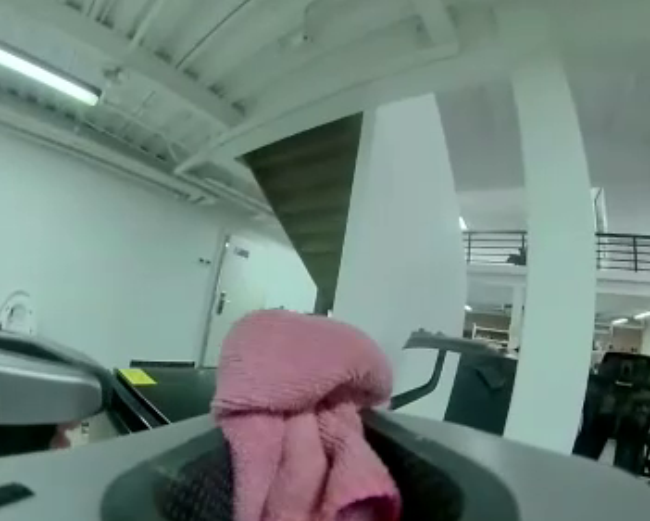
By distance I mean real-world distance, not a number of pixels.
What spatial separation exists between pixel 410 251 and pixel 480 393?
118.4cm

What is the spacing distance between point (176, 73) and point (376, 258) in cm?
197.1

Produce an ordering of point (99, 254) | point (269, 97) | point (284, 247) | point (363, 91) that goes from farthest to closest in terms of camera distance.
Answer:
point (284, 247)
point (99, 254)
point (269, 97)
point (363, 91)

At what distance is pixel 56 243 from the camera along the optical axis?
86.95 inches

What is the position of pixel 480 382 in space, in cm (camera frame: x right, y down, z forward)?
(73.6, 56.3, 115.6)

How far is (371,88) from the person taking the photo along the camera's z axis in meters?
1.504

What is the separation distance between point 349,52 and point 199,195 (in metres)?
2.501

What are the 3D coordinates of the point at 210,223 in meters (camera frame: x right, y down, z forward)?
(-1.633, -0.542, 3.787)

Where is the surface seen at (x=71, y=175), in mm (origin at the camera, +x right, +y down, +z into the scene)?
(-2714, -965, 2299)

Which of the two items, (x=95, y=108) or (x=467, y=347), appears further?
(x=95, y=108)

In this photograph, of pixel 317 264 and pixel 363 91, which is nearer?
pixel 363 91

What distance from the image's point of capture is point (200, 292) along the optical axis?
3677 mm

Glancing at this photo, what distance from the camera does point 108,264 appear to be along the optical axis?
2.677 meters

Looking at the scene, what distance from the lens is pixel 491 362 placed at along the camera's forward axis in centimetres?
115.3

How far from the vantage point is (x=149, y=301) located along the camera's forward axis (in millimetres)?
3075

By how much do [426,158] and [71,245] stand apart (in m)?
3.737

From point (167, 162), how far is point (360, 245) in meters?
2.798

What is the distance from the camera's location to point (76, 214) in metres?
2.380

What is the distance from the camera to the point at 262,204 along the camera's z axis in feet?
11.878

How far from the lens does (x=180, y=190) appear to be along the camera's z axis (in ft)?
10.314

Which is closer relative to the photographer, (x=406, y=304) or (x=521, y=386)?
(x=521, y=386)

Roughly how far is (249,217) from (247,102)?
2.383 meters

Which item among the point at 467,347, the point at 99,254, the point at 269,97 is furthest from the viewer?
the point at 99,254
